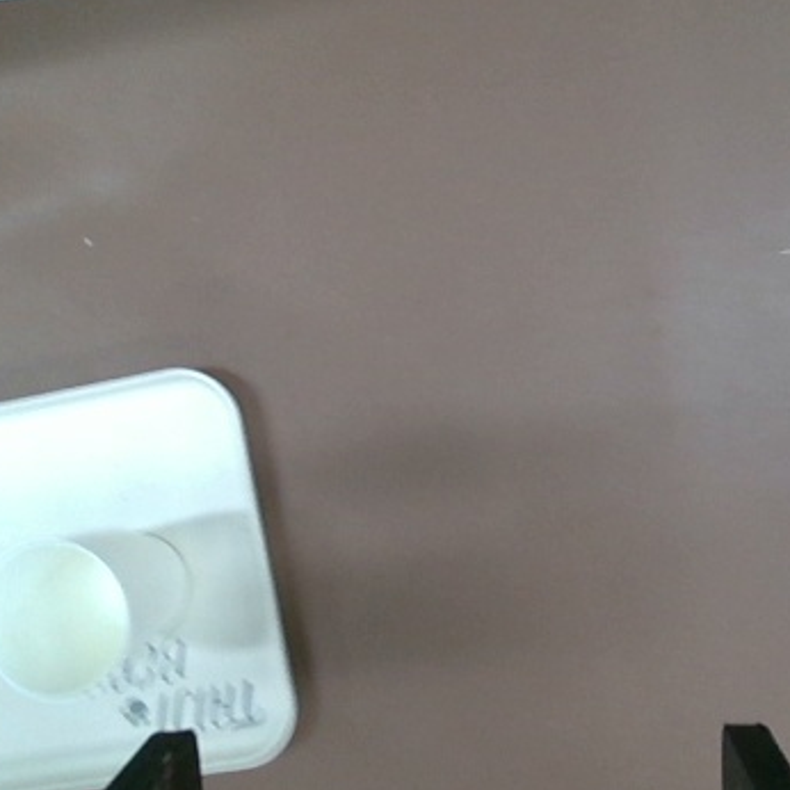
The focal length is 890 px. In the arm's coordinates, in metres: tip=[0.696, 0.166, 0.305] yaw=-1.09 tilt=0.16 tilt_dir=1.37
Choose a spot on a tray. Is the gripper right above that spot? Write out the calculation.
Tray: pixel (231, 469)
Spot straight below the gripper: (566, 523)
Gap right in the picture ≈ -0.182 m
Gap up in the picture ≈ 0.030 m
Picture right, in the arm's axes = (cos(yaw), sin(yaw)) = (cos(-1.09), sin(-1.09)) = (0.462, -0.887)
Picture up, in the arm's axes = (-sin(yaw), cos(yaw)) = (0.887, 0.462)
Move = gap right × picture right + gap up × picture up = -0.182 × (0.462, -0.887) + 0.030 × (0.887, 0.462) = (-0.057, 0.175) m
Target = tip + move = (0.696, 0.166) + (-0.057, 0.175) = (0.639, 0.341) m
Length of the move = √((-0.057)² + 0.175²) = 0.184 m
Lined up (within 0.02 m)? 0.184 ≥ 0.02, so no
